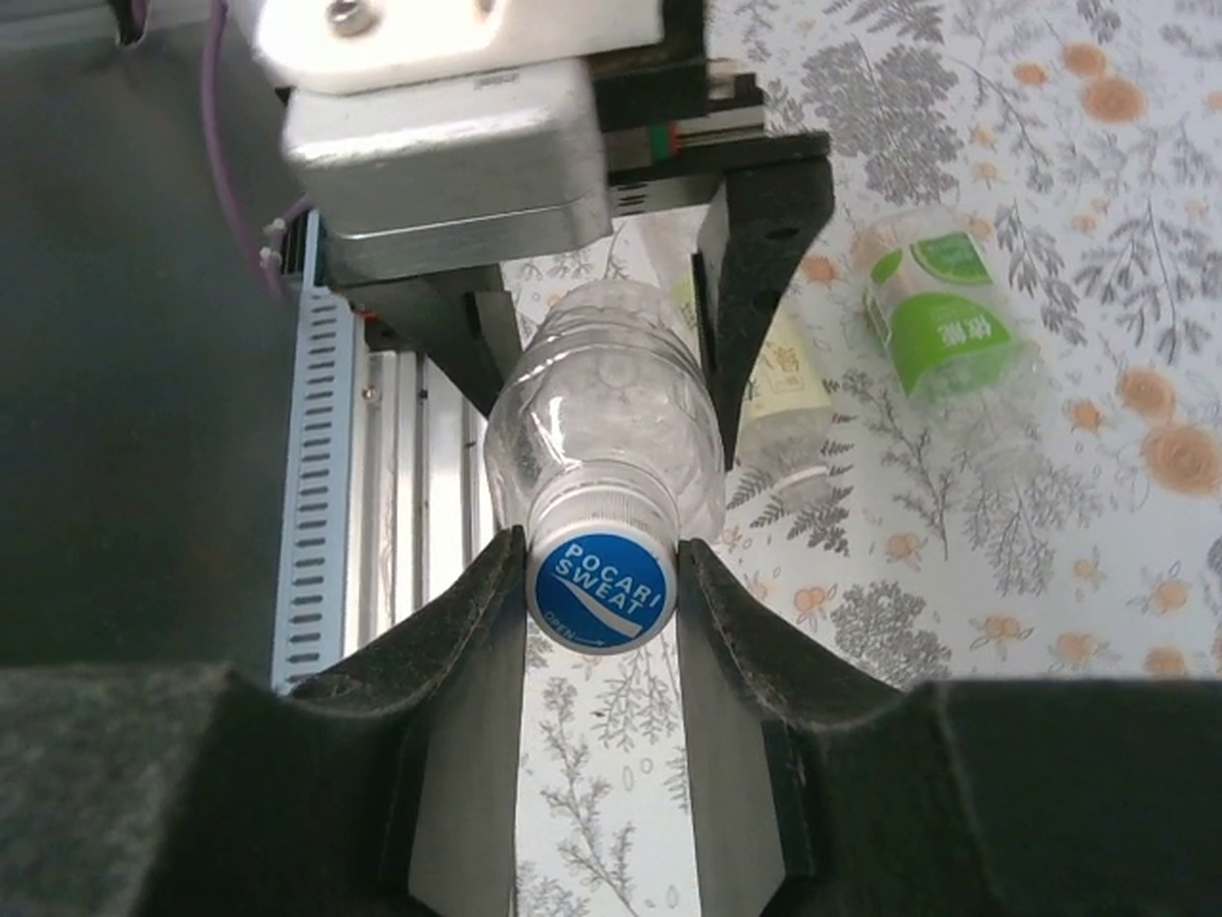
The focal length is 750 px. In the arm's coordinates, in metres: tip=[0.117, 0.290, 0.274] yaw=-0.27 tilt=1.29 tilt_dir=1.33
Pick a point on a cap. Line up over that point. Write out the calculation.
Cap: at (600, 583)
Going straight down, the gripper lands at: (606, 552)
Gap right in the picture ≈ -0.001 m
Gap up in the picture ≈ -0.008 m
Picture right, in the arm's axes = (cos(yaw), sin(yaw)) = (cos(-0.27), sin(-0.27)) = (0.964, -0.267)
Picture up, in the arm's axes = (-sin(yaw), cos(yaw)) = (0.267, 0.964)
Move = gap right × picture right + gap up × picture up = -0.001 × (0.964, -0.267) + (-0.008) × (0.267, 0.964) = (-0.003, -0.007) m
New position = tip + move = (0.117, 0.290) + (-0.003, -0.007) = (0.114, 0.283) m
Distance to move = √((-0.003)² + (-0.007)²) = 0.008 m
Lined up before moving (within 0.02 m)? 0.008 < 0.02, so yes
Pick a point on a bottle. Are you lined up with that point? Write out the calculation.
Bottle: at (604, 411)
Going straight down, the gripper lands at: (606, 552)
Gap right in the picture ≈ -0.003 m
Gap up in the picture ≈ 0.038 m
Picture right, in the arm's axes = (cos(yaw), sin(yaw)) = (cos(-0.27), sin(-0.27)) = (0.964, -0.267)
Picture up, in the arm's axes = (-sin(yaw), cos(yaw)) = (0.267, 0.964)
Move = gap right × picture right + gap up × picture up = -0.003 × (0.964, -0.267) + 0.038 × (0.267, 0.964) = (0.007, 0.037) m
New position = tip + move = (0.117, 0.290) + (0.007, 0.037) = (0.124, 0.327) m
Distance to move = √(0.007² + 0.037²) = 0.038 m
Lined up (within 0.02 m)? 0.038 ≥ 0.02, so no
